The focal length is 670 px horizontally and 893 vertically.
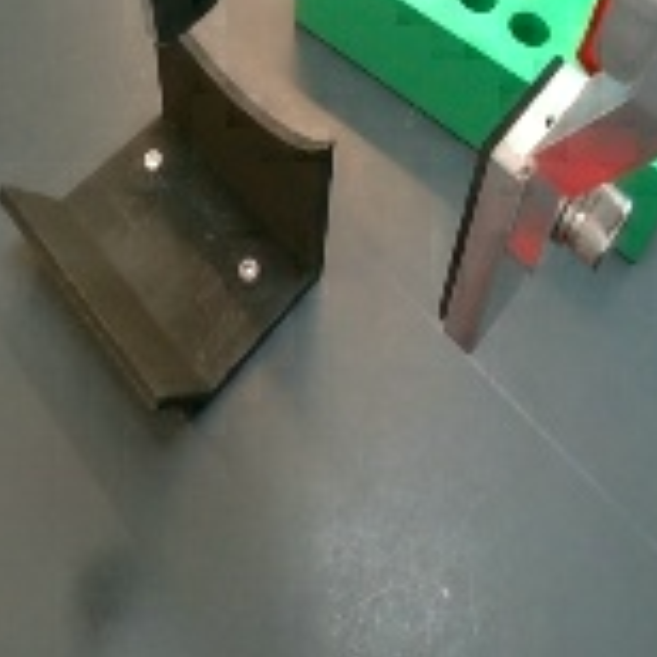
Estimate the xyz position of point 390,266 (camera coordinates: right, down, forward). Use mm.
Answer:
(32, -25, 349)

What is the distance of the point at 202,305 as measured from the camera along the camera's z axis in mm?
322

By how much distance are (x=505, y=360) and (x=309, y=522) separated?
0.375 ft

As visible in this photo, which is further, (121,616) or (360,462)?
(360,462)

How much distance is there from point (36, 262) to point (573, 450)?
10.68 inches

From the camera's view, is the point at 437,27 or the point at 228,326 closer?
the point at 228,326

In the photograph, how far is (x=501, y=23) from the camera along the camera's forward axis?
35.6cm

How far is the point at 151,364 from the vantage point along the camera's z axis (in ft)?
0.929

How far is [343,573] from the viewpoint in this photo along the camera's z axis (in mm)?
285

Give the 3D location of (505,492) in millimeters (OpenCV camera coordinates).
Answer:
(78, 54, 306)

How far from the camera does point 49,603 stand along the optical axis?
0.269 meters

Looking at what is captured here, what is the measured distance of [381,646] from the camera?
275mm

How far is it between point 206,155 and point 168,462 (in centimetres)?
12.9

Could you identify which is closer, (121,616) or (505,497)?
(121,616)

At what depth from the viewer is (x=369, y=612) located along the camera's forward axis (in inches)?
11.02

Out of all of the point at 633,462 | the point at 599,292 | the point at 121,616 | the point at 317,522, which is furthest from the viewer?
the point at 599,292

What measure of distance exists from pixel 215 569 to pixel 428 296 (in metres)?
0.146

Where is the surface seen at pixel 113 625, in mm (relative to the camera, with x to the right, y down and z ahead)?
(-87, 89, 268)

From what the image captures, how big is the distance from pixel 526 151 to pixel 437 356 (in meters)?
0.226

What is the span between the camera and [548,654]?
28.0 centimetres

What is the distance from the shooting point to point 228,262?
0.333m

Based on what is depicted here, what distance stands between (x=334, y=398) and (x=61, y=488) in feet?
0.413

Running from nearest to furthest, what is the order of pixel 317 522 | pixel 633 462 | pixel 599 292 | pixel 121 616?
1. pixel 121 616
2. pixel 317 522
3. pixel 633 462
4. pixel 599 292
